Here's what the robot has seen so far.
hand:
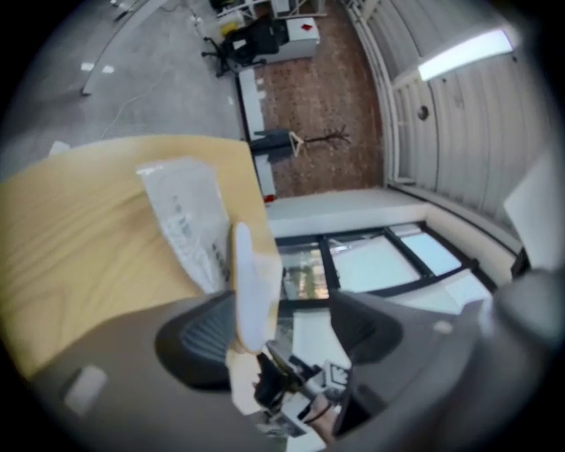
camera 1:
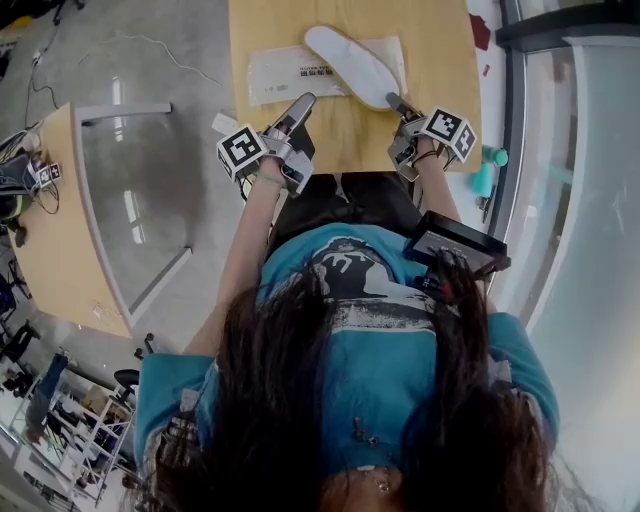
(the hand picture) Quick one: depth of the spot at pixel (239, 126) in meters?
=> 1.94 meters
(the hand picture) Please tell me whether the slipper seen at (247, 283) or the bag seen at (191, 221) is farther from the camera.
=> The slipper
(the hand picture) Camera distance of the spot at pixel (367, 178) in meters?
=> 2.30 meters
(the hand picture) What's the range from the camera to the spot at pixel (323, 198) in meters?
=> 2.18 meters
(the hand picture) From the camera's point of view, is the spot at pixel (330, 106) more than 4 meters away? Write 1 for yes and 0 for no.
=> 0
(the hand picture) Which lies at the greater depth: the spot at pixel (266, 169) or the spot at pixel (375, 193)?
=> The spot at pixel (266, 169)
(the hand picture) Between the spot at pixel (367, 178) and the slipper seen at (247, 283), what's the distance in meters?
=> 2.89 meters
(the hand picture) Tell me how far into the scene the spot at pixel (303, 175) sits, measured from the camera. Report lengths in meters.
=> 2.41 meters
